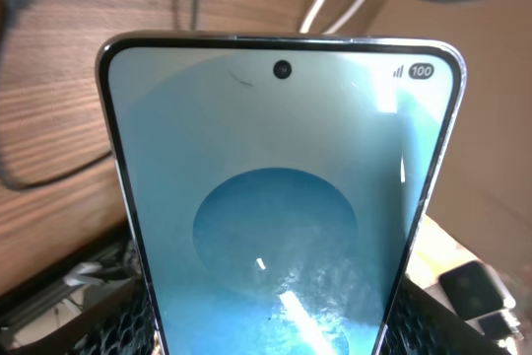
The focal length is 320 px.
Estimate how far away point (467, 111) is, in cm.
68.4
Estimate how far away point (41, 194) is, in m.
0.245
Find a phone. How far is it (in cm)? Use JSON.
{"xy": [279, 132], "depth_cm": 6.5}
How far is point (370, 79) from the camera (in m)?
0.060
